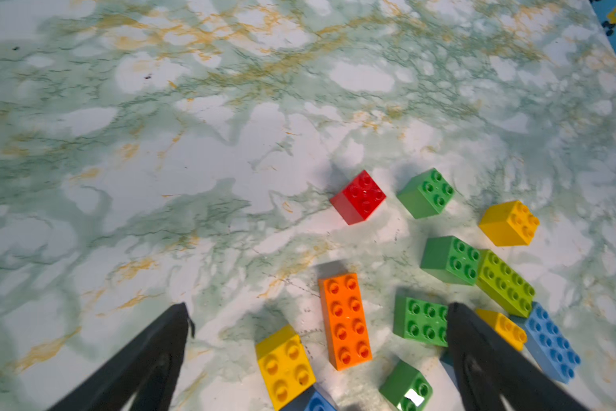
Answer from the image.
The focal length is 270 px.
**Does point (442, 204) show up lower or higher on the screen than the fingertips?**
Higher.

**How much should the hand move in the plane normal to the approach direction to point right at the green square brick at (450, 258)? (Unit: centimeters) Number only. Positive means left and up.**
-12.7, -9.4

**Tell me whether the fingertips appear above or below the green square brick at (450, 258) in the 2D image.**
Below.

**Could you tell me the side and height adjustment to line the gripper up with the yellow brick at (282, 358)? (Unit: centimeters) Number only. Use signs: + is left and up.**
+2.1, -10.9

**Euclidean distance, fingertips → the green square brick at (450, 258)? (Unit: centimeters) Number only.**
20.0

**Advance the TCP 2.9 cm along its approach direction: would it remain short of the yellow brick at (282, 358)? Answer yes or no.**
Yes.

